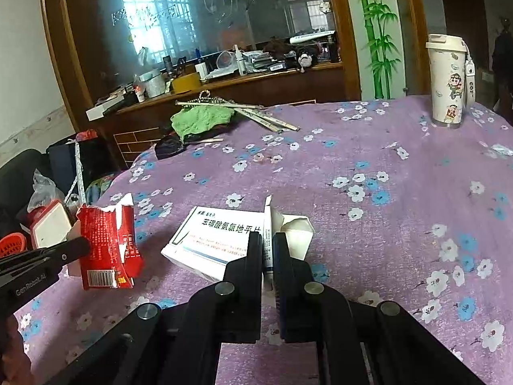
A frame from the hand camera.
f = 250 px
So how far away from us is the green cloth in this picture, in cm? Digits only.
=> 54.6
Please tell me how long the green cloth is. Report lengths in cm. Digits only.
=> 13.8
